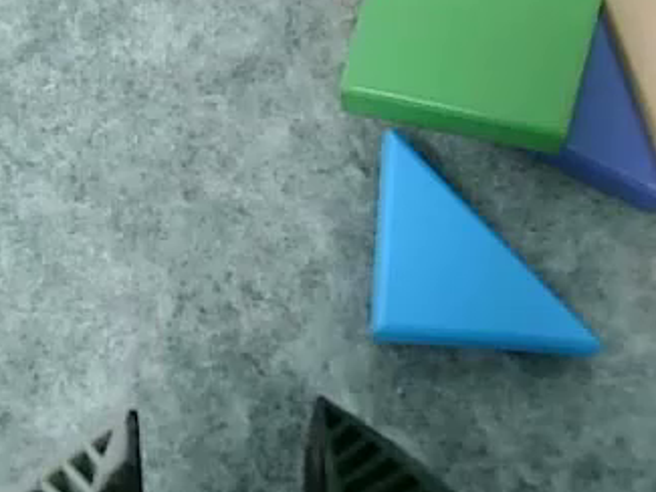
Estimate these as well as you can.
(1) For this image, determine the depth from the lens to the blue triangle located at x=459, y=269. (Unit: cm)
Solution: about 13.8 centimetres
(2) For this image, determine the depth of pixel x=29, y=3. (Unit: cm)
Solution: about 16.5 centimetres
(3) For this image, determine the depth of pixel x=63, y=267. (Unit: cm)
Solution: about 15.3 centimetres
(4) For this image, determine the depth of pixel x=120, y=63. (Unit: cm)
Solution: about 16.1 centimetres
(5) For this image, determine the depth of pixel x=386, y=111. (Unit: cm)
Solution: about 14.1 centimetres
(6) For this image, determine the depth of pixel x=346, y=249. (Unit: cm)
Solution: about 15.4 centimetres
